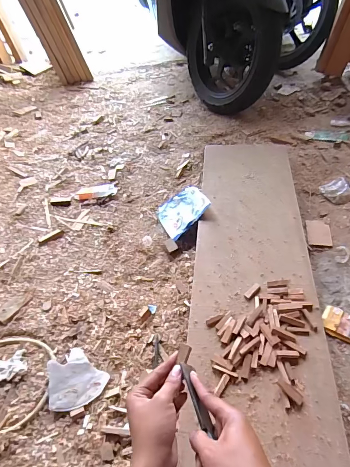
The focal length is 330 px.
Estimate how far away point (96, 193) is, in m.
1.132
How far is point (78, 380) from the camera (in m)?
0.673
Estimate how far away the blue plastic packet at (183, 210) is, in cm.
100.0
